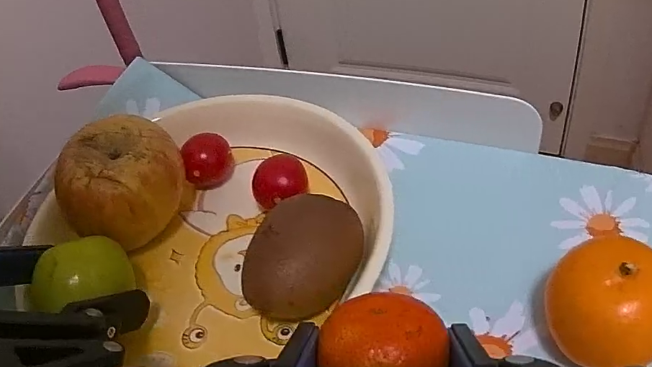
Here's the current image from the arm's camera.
To push the tangerine at 381,355 toward the brownish apple at 117,173, which side of the tangerine at 381,355 does my hand go on, left or right, from the camera's view? Answer: right
If the only one of the kiwi and the tangerine at 381,355 left unmoved is the one nearest the lens, is the kiwi left unmoved? Answer: no
Trimming the picture from its right side, which would disappear sooner: the brownish apple at 117,173 or the kiwi? Answer: the kiwi
If the camera's near clipping plane were pushed steadily outward, which of the brownish apple at 117,173 or the tangerine at 381,355 would get clipped first? Answer: the tangerine
If the arm must stay on the far side of the green apple at 89,267 from the kiwi, which side of the green apple at 89,267 should it be on, right or left? Answer: left
Does the tangerine at 381,355 sit sideways between the green apple at 89,267 and the image's right edge? Answer: yes
